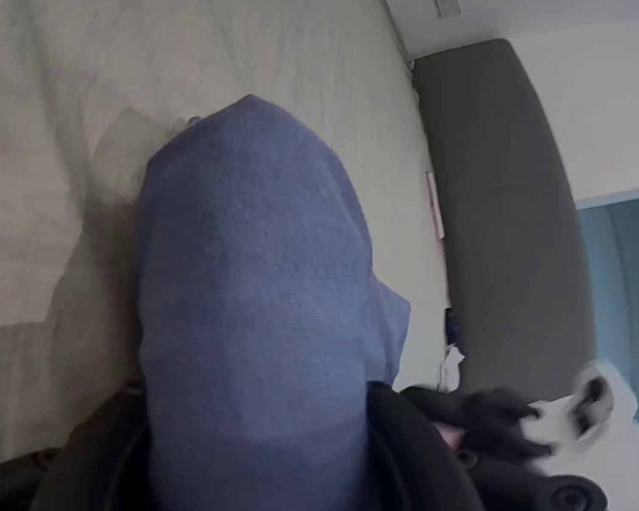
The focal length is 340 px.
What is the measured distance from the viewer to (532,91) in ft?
3.730

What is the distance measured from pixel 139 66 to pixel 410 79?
133.7 centimetres

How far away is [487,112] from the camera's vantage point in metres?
1.200

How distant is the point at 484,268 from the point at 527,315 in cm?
21.1

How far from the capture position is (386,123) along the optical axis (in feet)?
1.630

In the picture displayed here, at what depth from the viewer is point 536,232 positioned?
1.026m

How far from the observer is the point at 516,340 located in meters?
0.976

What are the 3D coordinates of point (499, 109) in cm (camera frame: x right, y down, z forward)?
(73.7, -54.8, 117.7)

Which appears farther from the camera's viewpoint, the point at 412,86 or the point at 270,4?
the point at 412,86

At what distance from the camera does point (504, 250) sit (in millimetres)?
1064

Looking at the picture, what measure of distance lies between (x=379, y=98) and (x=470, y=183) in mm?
824

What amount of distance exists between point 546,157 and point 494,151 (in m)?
0.201

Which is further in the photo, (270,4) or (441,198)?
(441,198)

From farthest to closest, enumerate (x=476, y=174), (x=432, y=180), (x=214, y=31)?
(x=476, y=174) → (x=432, y=180) → (x=214, y=31)

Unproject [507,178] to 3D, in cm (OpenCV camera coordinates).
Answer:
(68.4, -25.3, 111.2)

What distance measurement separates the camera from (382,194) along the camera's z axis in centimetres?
40.3

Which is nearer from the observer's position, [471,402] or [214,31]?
[214,31]

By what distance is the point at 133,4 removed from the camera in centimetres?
8.8

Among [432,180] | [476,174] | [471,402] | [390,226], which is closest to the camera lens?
[471,402]

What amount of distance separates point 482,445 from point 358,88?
36.8 cm

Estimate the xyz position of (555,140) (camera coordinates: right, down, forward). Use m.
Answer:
(0.903, -0.393, 1.067)

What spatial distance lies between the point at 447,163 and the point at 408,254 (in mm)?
859

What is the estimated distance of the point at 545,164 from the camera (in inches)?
41.61
